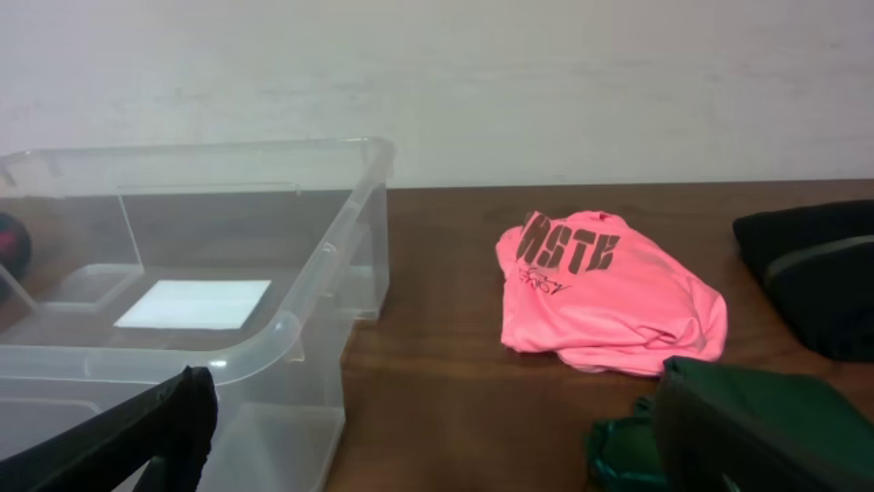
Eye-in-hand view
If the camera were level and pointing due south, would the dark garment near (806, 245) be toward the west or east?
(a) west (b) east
(a) west
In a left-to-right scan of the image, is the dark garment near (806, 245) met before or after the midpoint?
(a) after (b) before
(a) after
